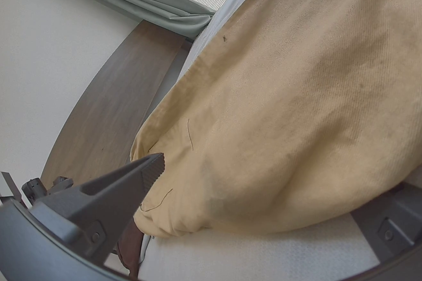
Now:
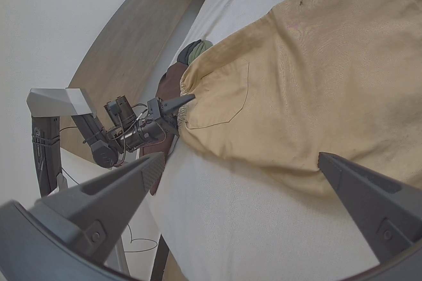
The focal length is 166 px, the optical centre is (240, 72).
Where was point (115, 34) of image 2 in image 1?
[93, 104]
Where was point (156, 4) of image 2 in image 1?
[135, 67]
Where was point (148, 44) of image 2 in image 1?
[128, 112]
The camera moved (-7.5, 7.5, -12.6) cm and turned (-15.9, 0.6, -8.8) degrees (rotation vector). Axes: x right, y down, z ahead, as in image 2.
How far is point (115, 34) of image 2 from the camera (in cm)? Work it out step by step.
Match in image 1: (93, 104)
Lens distortion: too large to triangulate
Depth by eye ≈ 84.9 cm
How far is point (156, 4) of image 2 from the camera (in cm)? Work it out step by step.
Match in image 1: (135, 67)
Lens distortion: too large to triangulate
Depth by eye ≈ 103.8 cm
